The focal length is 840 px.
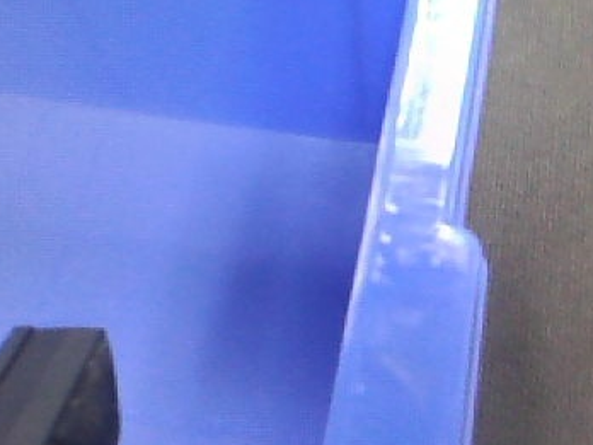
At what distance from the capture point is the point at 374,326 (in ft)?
0.537

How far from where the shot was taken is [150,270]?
0.344 meters

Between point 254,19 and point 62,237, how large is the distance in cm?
12.5

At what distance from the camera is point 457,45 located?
0.183 metres

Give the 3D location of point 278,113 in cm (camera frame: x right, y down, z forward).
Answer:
(-0.7, -4.5, 34.6)

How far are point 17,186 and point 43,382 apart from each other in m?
0.278

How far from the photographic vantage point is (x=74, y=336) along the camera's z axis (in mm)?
111

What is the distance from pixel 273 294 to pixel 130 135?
9.6 cm

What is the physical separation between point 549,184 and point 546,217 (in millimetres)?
15

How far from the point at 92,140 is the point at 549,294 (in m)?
0.201

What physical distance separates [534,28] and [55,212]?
0.750 feet

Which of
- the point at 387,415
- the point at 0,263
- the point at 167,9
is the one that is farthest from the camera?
the point at 0,263

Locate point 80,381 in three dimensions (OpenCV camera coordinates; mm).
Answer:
(-25, 18, 104)

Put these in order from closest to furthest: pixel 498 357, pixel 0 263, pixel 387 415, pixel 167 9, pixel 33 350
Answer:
pixel 33 350
pixel 387 415
pixel 167 9
pixel 498 357
pixel 0 263

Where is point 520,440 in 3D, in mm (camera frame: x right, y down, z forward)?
(83, 81, 316)

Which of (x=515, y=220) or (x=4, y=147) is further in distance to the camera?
(x=4, y=147)

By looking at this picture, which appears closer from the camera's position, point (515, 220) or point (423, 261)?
point (423, 261)

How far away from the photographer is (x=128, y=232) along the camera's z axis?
0.351 m

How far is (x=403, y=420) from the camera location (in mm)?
156

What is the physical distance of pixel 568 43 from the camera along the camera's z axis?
380 millimetres

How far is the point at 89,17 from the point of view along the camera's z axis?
1.040ft

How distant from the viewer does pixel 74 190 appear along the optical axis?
36.1 cm

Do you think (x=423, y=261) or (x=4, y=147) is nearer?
(x=423, y=261)
